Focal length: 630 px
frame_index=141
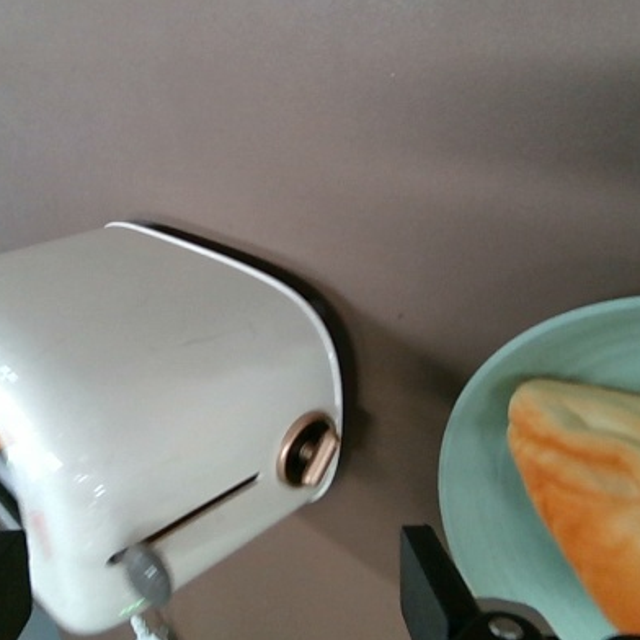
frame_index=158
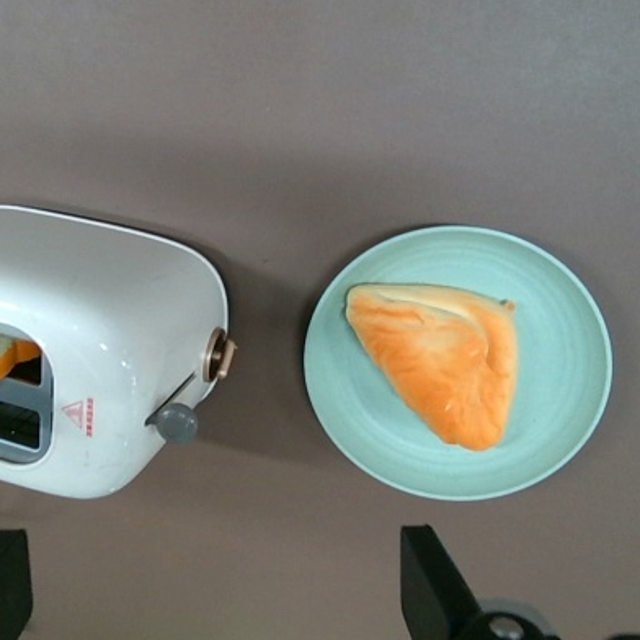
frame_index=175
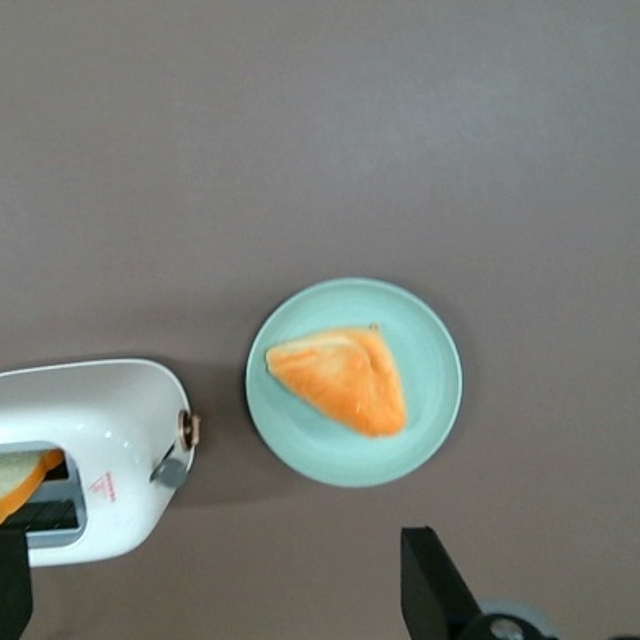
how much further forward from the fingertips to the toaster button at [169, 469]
about 12.5 inches
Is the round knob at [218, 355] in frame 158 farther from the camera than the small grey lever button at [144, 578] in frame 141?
yes
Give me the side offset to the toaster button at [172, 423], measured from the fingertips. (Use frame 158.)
left 1.5 inches
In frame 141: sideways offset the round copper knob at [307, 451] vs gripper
right 1.2 inches
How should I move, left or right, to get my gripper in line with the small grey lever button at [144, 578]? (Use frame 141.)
left
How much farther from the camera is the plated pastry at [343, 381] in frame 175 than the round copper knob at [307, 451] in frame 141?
10.4 inches
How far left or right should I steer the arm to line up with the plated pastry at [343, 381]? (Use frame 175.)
right 3.2 inches
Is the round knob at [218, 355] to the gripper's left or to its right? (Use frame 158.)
left
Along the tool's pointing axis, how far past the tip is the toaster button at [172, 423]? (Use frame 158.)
about 7.3 inches
